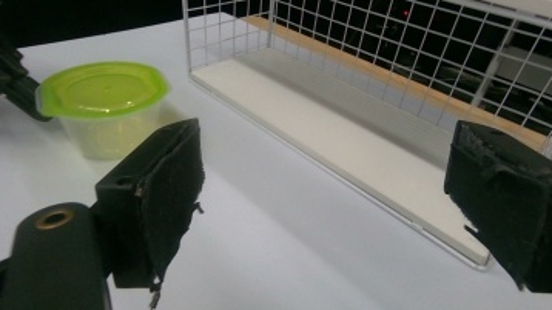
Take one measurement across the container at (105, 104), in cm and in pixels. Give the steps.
Real span: about 9.9 cm
Opposite edges: (70, 136), (143, 63)
Apparent span = sqrt((143 - 70)^2 + (136 - 63)^2) = 103 px
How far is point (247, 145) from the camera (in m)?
0.362
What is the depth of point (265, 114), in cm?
39.1
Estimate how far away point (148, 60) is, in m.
0.497
